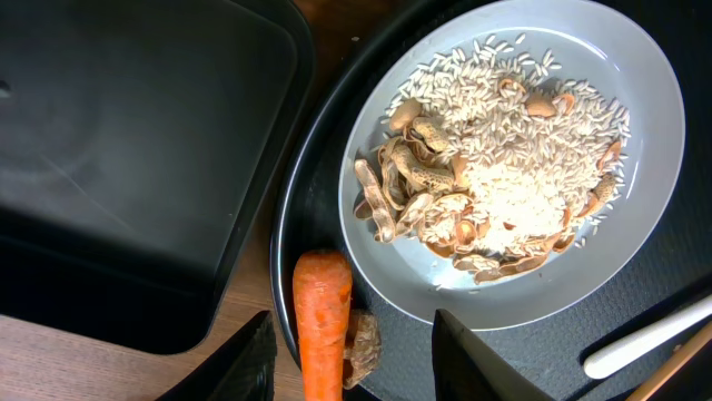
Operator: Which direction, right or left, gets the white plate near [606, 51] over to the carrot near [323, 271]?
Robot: Left.
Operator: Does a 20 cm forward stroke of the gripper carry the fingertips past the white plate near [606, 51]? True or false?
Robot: True.
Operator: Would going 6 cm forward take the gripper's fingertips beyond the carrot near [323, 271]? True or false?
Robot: False.
